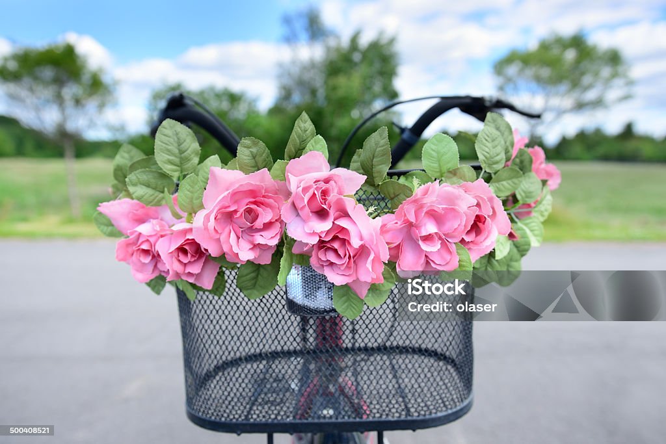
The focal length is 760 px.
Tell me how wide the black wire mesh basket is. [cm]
36.4 centimeters.
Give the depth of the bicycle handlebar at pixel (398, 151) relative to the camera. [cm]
105.5 centimeters.
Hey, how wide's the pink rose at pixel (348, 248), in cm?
11.2 centimeters.
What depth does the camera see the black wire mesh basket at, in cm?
94.8 centimeters.
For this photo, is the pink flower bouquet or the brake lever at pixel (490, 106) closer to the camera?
The pink flower bouquet.
